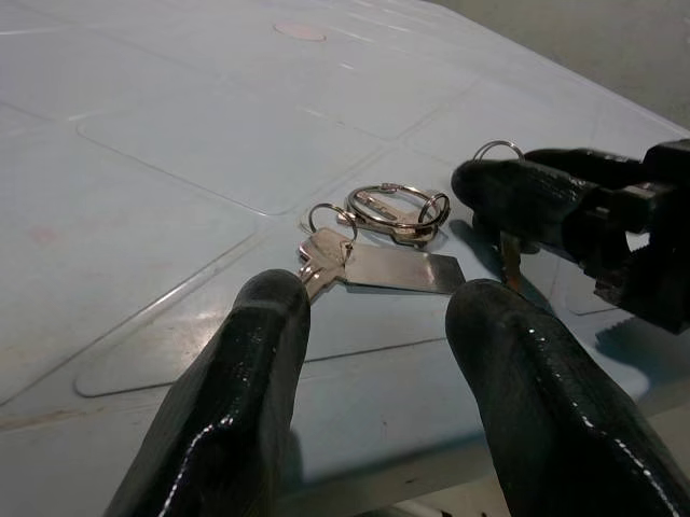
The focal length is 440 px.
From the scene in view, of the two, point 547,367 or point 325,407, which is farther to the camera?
point 325,407

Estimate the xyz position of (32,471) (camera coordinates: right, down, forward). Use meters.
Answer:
(-0.066, 0.044, 0.091)

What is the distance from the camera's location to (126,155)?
0.189 meters

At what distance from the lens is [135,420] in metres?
0.103

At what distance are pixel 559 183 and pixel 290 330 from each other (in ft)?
0.404

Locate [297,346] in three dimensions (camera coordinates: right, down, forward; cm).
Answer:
(-1.1, 1.9, 9.2)

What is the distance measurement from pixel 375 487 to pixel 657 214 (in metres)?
0.116

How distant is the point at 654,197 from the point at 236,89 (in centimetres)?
23.0

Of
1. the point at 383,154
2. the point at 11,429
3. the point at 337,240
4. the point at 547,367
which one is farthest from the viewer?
the point at 383,154

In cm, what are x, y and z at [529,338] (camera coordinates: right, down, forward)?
(2.9, 1.3, 7.1)

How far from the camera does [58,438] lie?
0.316 ft

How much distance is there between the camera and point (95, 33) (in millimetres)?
293

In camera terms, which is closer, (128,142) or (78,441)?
(78,441)

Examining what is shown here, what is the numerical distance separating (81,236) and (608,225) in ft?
0.575

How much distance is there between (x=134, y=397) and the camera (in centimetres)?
10.7

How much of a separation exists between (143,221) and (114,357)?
0.060 m

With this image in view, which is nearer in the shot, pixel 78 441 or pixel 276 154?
pixel 78 441

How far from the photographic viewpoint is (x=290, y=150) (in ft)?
0.740

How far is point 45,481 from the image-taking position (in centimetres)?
9.0

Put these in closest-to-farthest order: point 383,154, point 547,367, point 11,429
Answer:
point 547,367 → point 11,429 → point 383,154

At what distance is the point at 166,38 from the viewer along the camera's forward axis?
0.320m

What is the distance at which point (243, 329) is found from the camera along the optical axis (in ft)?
0.233

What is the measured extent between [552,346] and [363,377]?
68 mm
